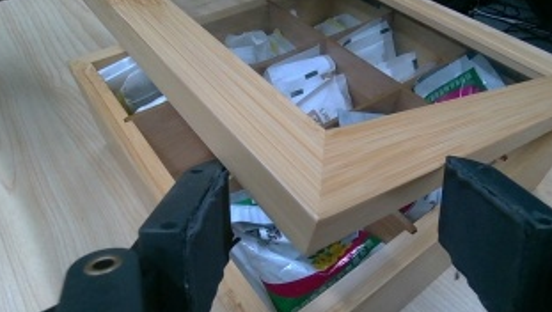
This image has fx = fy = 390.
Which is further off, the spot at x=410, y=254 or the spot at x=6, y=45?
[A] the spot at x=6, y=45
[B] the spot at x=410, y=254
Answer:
A
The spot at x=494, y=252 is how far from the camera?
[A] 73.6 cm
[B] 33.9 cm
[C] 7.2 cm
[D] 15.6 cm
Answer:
C
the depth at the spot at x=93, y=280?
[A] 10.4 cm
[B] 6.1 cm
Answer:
B
